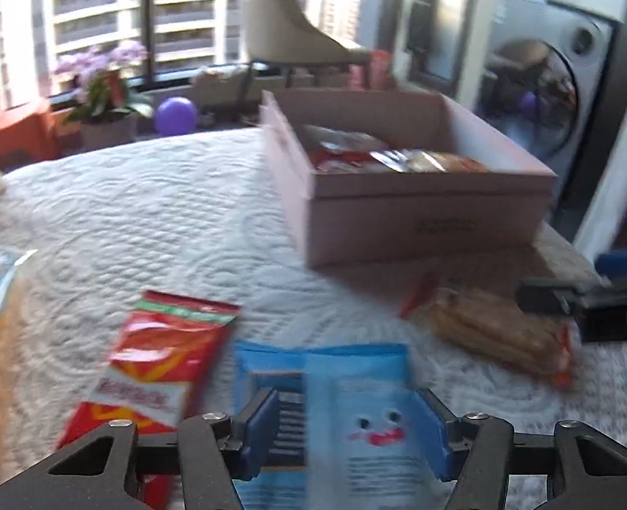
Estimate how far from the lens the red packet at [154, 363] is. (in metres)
Estimated at 0.199 m.
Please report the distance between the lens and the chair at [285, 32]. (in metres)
Roughly 1.509 m from the viewpoint.
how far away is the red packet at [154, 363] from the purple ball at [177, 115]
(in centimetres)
roughly 182.0 cm
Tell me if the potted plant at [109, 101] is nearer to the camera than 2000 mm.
yep
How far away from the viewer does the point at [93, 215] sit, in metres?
About 0.327 m.
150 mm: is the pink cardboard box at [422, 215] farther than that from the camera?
yep
